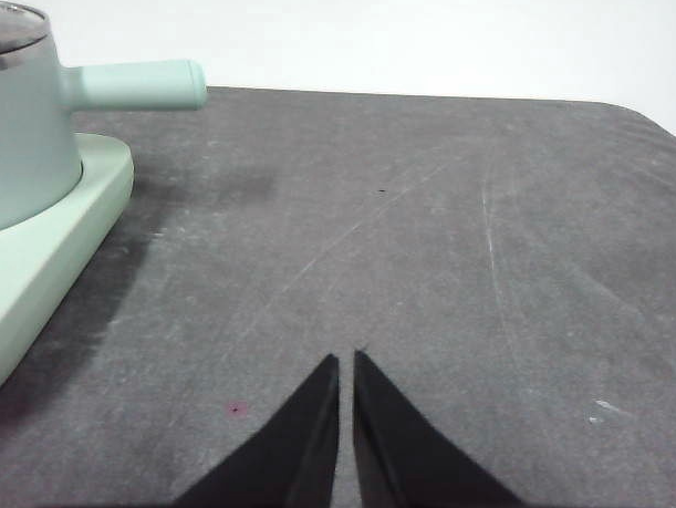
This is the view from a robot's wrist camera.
How much distance separates the camera from point x=344, y=182? 46.6 cm.
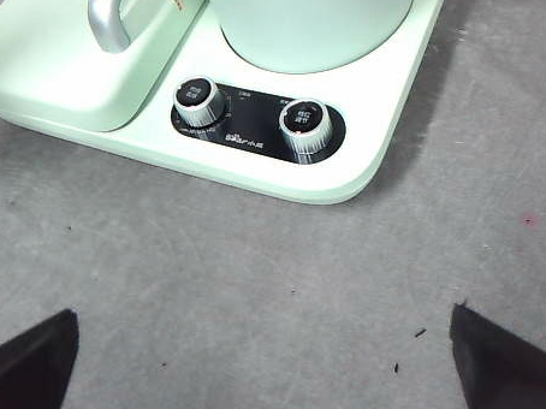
How much distance separates the camera from point x=17, y=45? 43.2 cm.
